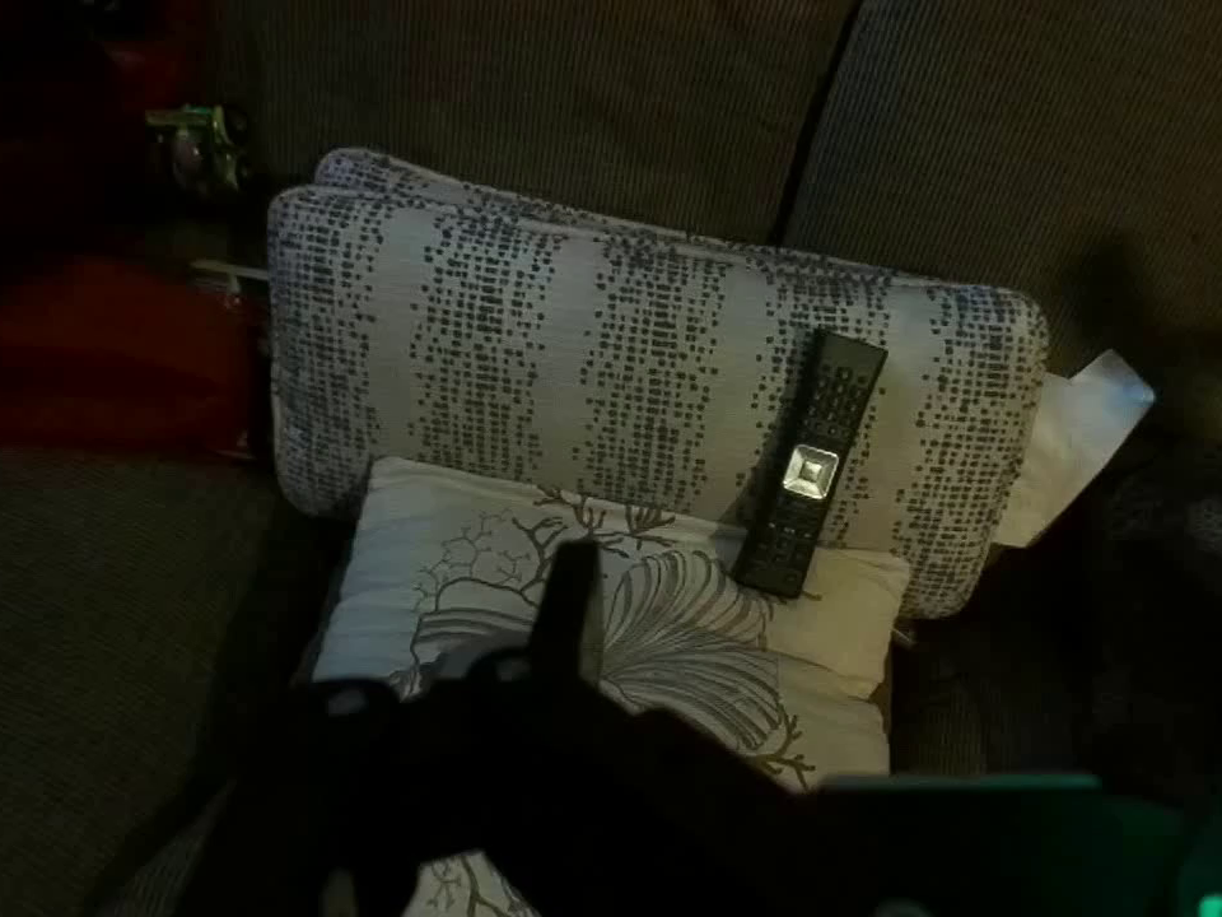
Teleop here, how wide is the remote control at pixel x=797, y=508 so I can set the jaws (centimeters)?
around 4.7 cm
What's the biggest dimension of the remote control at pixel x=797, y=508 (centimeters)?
around 18.9 cm
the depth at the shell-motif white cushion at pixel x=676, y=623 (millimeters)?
around 661 mm
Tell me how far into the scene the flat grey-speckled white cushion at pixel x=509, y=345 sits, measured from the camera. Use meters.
around 0.642 m
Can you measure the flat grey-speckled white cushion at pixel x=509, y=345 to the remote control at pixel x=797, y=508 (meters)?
around 0.229 m
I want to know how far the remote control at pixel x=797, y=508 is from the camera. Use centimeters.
around 65.2 cm
